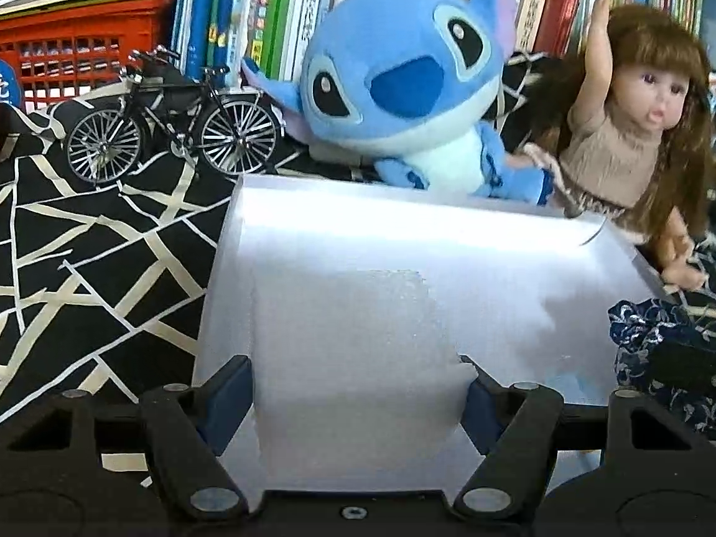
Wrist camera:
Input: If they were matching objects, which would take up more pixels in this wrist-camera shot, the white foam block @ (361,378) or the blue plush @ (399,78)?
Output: the white foam block
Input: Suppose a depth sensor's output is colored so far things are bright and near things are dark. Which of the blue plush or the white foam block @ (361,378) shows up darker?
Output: the white foam block
